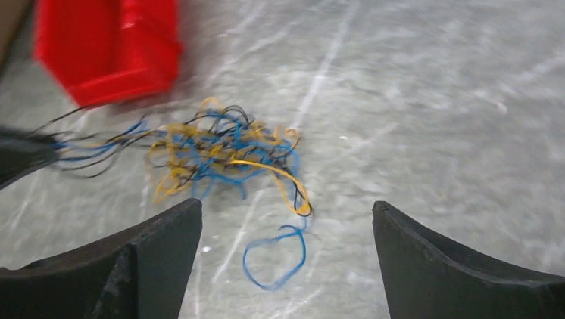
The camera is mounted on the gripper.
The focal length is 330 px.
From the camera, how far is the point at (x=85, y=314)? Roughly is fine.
7cm, roughly.
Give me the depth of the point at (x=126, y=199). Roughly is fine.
37cm from the camera.
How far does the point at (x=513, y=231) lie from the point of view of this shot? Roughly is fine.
Depth: 24cm.
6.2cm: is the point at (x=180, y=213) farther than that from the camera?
Yes
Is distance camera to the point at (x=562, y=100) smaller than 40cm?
Yes
